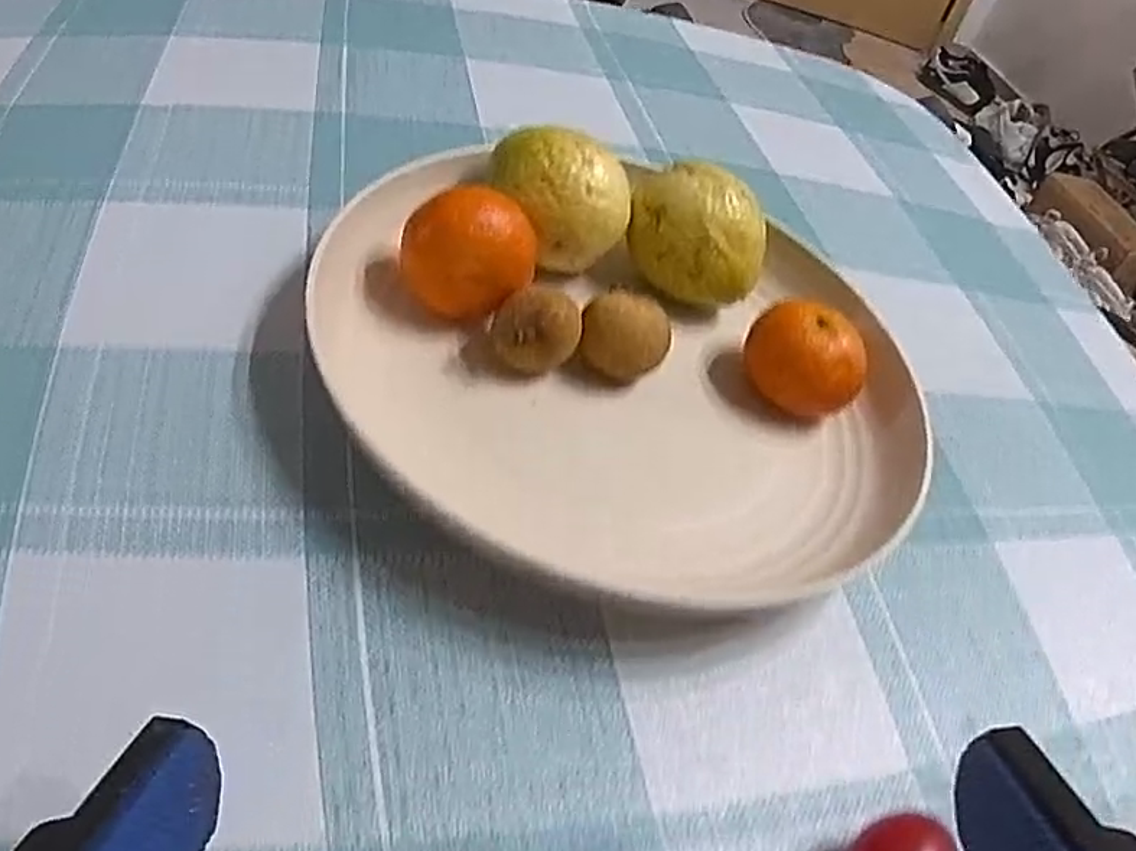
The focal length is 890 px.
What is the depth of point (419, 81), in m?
0.39
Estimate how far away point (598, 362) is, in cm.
26.8
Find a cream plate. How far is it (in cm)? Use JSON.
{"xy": [670, 488], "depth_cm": 25.8}
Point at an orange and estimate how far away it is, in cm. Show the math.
Location: (469, 247)
Edges: (412, 293), (521, 208)
Span in pixels = √((521 − 412)² + (293 − 208)²) = 138 px
Physical span ≈ 4.1 cm
Depth = focal length × physical span / span in pixels = 890 × 4.1 / 138 = 26.4 cm
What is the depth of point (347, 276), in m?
0.26
